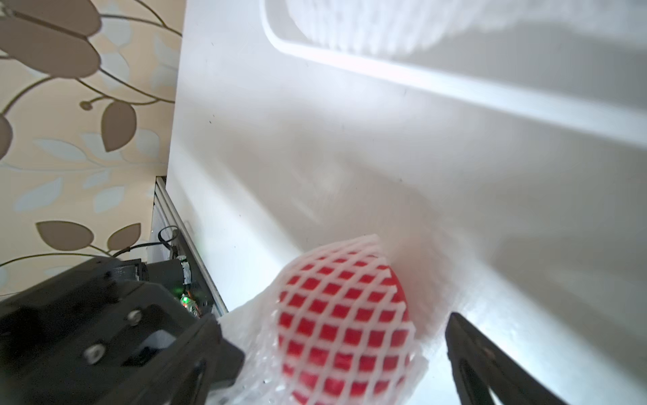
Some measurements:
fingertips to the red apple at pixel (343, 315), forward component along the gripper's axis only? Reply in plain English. 13 mm ahead.
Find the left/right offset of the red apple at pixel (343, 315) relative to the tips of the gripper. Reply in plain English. Around 7 mm to the right.
